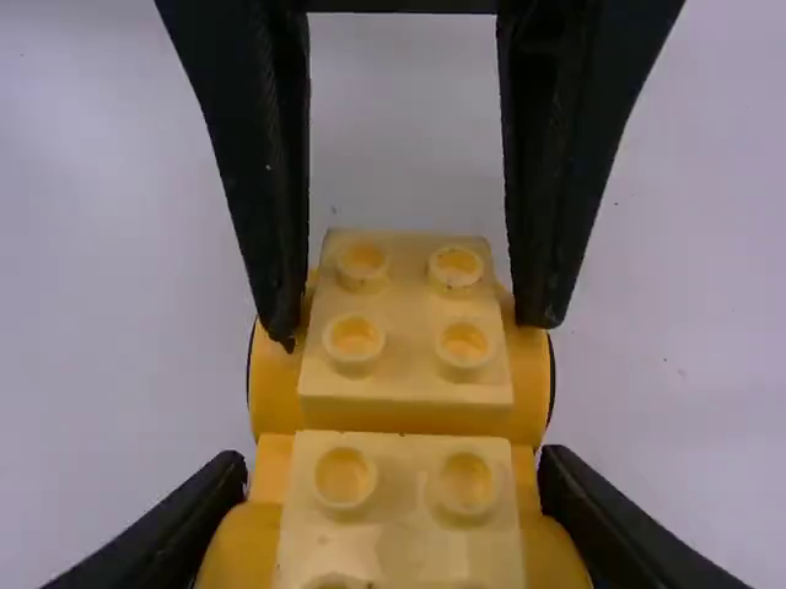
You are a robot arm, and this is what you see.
Q: Tell me the up/down offset of the yellow assembly located at (408, 381) relative to the end effector's line of sight in the wrist image. Use millimetres. Answer in a sentence.
A: Move 31 millimetres up.
Q: Find the depth of the yellow assembly located at (408, 381). Use millimetres. Answer in a sentence.
A: The yellow assembly located at (408, 381) sits about 71 millimetres away.
